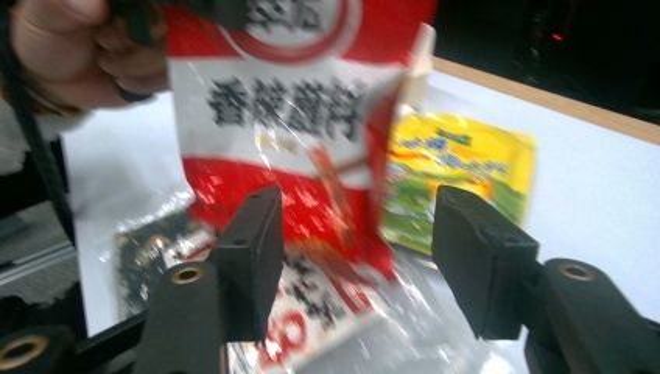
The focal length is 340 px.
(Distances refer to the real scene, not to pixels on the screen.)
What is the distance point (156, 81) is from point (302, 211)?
0.136m

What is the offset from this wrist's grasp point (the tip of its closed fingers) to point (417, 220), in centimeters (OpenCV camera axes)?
(5.5, 1.8, 13.2)

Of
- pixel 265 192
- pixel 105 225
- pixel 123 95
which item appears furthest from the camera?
pixel 105 225

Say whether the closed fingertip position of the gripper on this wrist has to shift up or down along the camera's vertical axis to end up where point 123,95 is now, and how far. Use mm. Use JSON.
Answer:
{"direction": "up", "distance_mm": 69}

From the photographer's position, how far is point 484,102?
0.433m

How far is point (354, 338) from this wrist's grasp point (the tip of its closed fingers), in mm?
113

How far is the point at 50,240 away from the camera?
1208mm

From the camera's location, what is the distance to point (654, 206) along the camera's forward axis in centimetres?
27.1

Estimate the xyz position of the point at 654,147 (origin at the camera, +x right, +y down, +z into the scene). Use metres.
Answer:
(0.325, -0.040, 0.337)

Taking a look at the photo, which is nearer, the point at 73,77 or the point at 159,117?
the point at 73,77

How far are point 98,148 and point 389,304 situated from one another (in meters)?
0.368

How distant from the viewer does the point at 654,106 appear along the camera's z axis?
1.439 meters

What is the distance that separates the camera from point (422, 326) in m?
0.205

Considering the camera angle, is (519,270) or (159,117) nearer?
(519,270)

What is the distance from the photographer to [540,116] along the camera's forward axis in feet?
1.311

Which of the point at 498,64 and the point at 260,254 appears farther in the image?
the point at 498,64

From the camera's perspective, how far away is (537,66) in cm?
179.1

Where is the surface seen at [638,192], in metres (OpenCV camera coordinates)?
(0.263, 0.005, 0.285)

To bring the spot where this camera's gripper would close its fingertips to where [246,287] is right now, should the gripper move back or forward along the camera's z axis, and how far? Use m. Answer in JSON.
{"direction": "back", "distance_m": 0.042}

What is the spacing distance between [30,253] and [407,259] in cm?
144.2

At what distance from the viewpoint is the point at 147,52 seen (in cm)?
19.8

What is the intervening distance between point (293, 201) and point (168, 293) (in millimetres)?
109

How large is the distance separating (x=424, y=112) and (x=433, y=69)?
21.2 cm

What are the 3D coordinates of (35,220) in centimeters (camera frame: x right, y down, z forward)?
(-113.0, 13.0, 128.9)

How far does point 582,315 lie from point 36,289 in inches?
55.59

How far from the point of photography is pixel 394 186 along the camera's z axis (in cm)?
27.8

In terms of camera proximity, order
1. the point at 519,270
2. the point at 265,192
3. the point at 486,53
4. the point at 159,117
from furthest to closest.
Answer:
the point at 486,53
the point at 159,117
the point at 265,192
the point at 519,270
